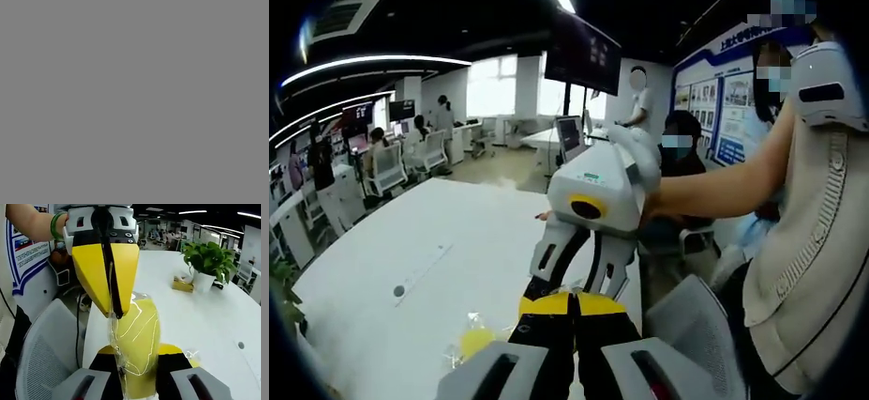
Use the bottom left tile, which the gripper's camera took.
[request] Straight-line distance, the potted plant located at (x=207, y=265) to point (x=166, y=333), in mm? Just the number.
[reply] 373
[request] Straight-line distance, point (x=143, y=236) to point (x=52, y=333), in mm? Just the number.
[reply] 5880
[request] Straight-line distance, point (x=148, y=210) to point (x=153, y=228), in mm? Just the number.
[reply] 992
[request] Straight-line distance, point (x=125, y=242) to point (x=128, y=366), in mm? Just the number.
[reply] 100
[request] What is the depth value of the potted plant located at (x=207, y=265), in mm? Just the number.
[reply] 416
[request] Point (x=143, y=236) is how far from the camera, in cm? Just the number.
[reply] 495.0
